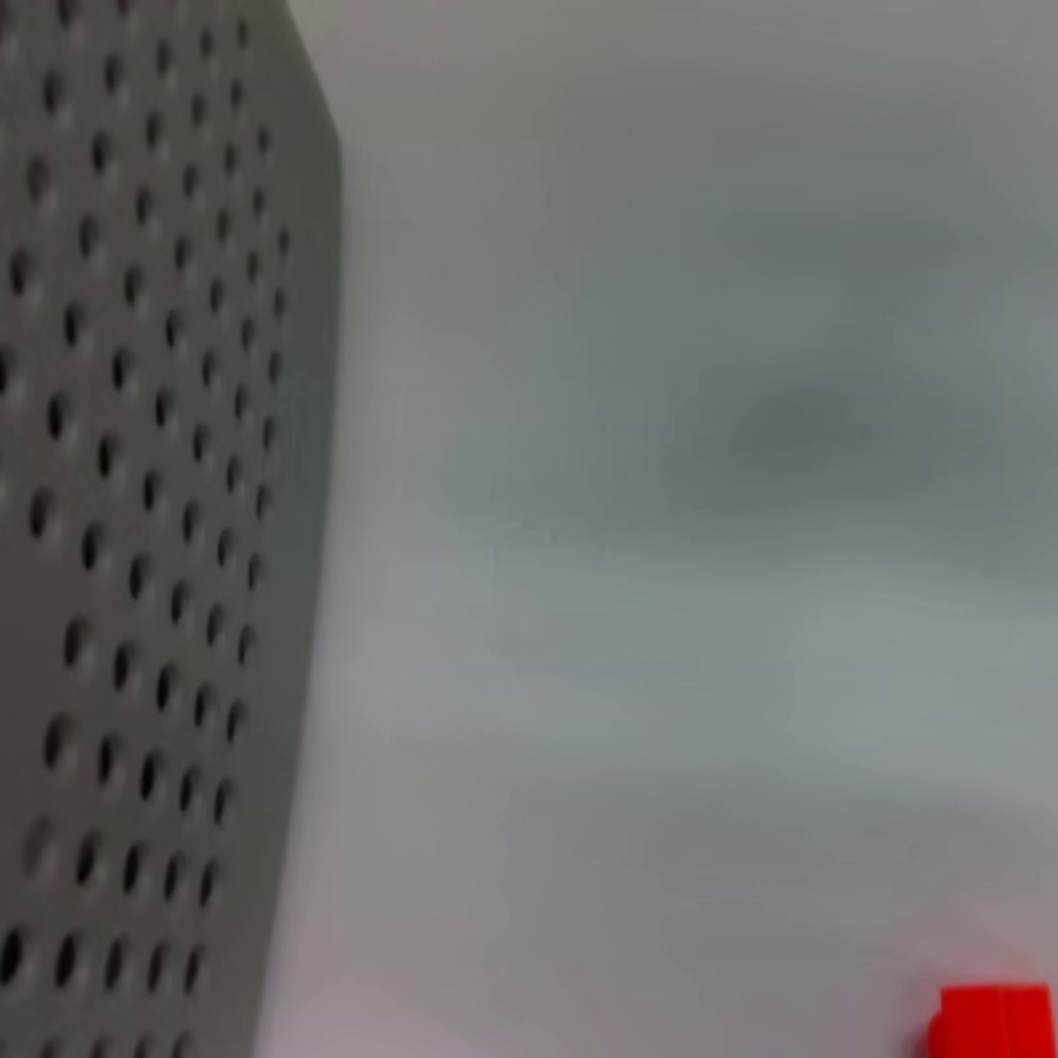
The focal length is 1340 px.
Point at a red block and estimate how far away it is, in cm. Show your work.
Position in the image: (990, 1026)
Edge pixels: (931, 1020), (1054, 1020)
Size in pixels = 1054 − 931 = 123 px
Actual size ≈ 1.7 cm
Depth = focal length × actual size ÷ size in pixels = 1340 × 1.7 ÷ 123 = 18.5 cm
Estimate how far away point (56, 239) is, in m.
0.14
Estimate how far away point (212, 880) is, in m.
0.17
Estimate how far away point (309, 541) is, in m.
0.21
